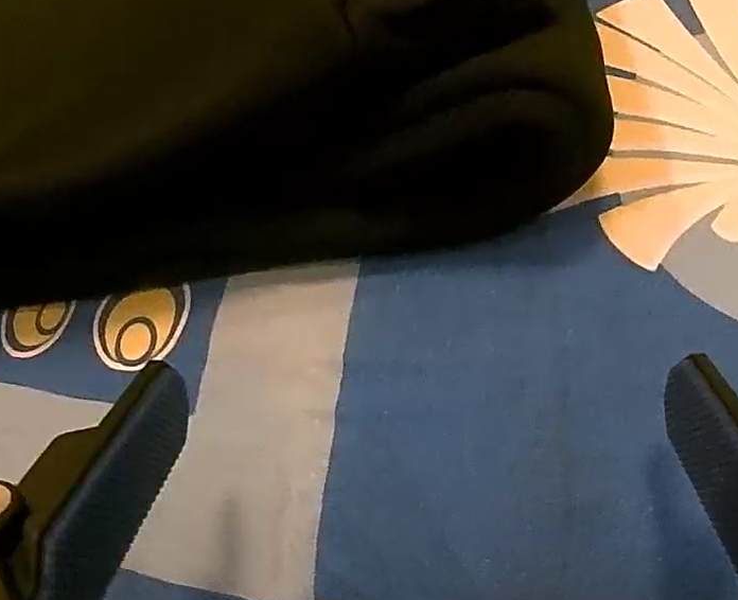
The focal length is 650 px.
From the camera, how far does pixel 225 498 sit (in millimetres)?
157

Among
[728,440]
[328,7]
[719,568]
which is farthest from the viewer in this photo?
[328,7]

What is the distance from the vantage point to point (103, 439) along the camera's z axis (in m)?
0.093

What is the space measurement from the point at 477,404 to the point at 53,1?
20.2cm

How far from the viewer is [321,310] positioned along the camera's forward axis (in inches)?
6.82

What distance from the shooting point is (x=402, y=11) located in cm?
14.2

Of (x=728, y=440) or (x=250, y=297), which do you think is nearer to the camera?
(x=728, y=440)

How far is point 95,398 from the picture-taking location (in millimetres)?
179

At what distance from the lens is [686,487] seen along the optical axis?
0.128 metres

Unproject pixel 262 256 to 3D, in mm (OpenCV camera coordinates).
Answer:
(-30, -12, 180)

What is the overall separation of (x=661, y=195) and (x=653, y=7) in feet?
0.259

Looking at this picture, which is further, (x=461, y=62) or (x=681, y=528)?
(x=461, y=62)

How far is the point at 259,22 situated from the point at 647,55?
0.395ft

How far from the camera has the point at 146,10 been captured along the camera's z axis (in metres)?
0.182

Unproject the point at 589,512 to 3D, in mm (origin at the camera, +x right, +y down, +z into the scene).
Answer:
(46, 48, 133)

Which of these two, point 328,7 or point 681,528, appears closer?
point 681,528

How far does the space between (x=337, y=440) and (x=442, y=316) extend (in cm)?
4.0

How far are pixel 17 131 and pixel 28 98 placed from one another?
0.048ft

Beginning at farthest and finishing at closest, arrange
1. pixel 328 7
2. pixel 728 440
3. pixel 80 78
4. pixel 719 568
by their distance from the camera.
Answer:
pixel 80 78 > pixel 328 7 > pixel 719 568 > pixel 728 440

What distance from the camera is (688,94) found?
173 mm

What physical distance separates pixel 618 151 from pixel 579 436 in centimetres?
8.2

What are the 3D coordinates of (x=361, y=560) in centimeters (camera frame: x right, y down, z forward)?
(-0.3, 6.0, 14.2)

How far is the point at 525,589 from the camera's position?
0.424 feet
